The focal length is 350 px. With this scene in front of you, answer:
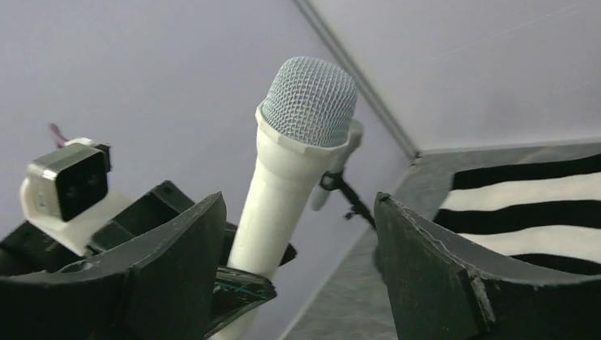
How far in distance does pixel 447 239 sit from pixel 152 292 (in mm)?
74

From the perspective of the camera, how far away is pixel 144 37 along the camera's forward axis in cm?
70.2

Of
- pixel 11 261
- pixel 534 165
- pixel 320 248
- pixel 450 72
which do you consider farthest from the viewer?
pixel 320 248

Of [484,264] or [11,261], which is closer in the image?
[484,264]

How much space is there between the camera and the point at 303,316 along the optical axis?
0.767 meters

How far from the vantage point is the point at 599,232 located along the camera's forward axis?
1.444 ft

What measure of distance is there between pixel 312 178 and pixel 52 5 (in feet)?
2.328

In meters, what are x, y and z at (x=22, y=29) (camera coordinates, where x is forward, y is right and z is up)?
(0.613, -0.489, 0.247)

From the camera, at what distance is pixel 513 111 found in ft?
2.303

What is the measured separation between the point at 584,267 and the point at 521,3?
0.406 m

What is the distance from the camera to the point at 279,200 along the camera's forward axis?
0.191 m

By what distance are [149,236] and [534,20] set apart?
0.675m

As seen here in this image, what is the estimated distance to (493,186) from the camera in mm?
635

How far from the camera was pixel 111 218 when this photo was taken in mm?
250

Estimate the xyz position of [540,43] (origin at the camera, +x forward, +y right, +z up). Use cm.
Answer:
(57.7, 40.2, 21.2)

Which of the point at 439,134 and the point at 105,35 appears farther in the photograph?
the point at 439,134

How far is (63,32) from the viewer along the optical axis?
64.0 cm

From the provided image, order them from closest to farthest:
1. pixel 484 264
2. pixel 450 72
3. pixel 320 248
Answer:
pixel 484 264, pixel 450 72, pixel 320 248

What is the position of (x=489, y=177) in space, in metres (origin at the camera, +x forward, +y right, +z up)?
(0.653, 0.353, -0.014)

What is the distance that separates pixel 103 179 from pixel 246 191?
0.541m

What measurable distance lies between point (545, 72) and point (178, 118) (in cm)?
69.8

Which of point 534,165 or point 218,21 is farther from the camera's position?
point 218,21

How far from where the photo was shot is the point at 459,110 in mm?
798
